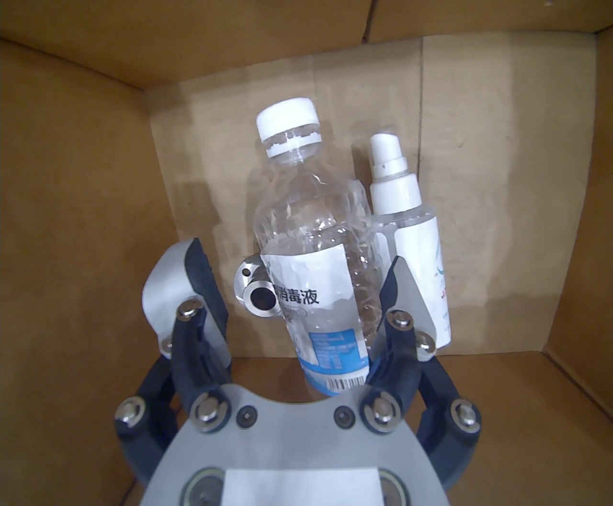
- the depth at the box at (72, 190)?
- 10.6 centimeters
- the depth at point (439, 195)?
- 15.1 centimeters
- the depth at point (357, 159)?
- 14.9 centimeters
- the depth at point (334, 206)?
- 10.7 centimeters
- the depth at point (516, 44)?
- 11.6 centimeters
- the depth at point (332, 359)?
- 12.3 centimeters
